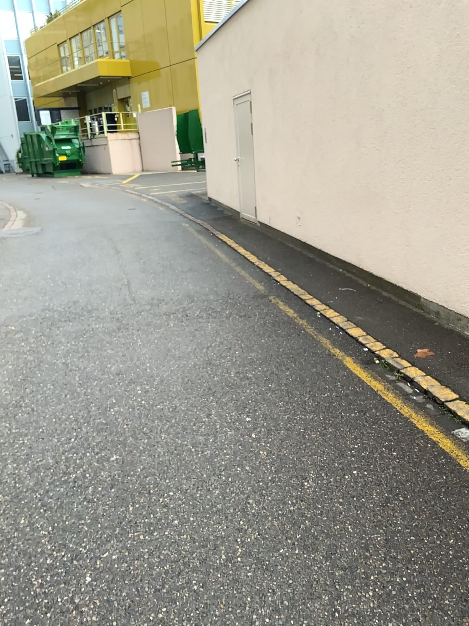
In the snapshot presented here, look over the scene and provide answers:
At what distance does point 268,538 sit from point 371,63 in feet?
14.0

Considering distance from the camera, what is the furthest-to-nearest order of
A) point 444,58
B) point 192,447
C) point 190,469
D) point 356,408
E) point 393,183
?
1. point 393,183
2. point 444,58
3. point 356,408
4. point 192,447
5. point 190,469

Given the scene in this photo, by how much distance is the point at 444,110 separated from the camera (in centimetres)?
385

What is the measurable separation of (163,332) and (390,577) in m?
2.83

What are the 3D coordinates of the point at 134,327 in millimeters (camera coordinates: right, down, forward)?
(-861, 187, 4543)

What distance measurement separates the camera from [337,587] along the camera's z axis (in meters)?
1.91

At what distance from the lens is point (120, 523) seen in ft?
7.39

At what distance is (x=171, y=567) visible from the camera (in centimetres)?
201

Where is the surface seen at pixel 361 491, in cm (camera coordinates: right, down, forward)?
(59, 86, 242)

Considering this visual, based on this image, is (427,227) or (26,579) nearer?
(26,579)

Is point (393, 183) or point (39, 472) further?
point (393, 183)

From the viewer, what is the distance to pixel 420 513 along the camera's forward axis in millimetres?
2270

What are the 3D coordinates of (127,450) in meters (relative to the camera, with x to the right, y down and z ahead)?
(-0.57, 0.77, 2.79)

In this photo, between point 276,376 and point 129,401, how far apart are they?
100 cm

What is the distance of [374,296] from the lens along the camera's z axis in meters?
4.99

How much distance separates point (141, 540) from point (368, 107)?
4268 mm

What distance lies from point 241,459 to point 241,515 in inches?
16.8

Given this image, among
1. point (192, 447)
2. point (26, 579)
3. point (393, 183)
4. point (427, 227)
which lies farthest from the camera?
point (393, 183)

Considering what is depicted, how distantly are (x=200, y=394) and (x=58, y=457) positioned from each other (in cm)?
97

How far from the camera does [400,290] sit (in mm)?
4891

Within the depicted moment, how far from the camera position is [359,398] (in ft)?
10.7

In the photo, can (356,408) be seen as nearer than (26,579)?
No

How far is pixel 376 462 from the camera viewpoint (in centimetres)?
263
